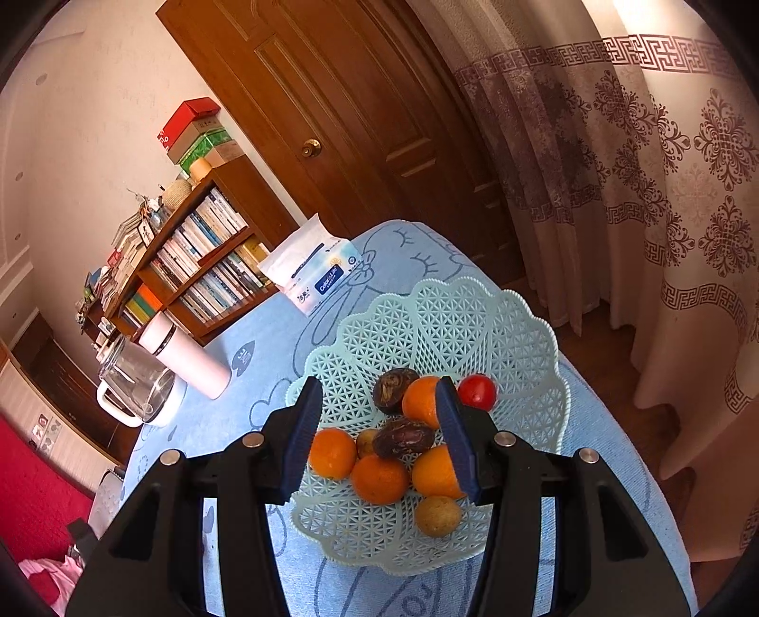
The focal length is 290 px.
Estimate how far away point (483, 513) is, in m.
0.123
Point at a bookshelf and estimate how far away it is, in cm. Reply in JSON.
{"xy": [238, 181], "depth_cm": 91.8}
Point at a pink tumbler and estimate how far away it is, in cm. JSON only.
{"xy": [170, 343], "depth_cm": 35.5}
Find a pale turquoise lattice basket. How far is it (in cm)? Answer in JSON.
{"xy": [454, 328], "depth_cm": 23.3}
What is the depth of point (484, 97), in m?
0.550
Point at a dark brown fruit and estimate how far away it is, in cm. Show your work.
Pixel: (391, 386)
Edges: (381, 411), (403, 368)
Size in the image = sqrt((403 - 381)**2 + (411 - 368)**2) = 48 px
Actual size ~ 3.9 cm
Depth = focal length * actual size / size in the image = 290 * 3.9 / 48 = 23.6 cm
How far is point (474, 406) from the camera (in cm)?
18.0
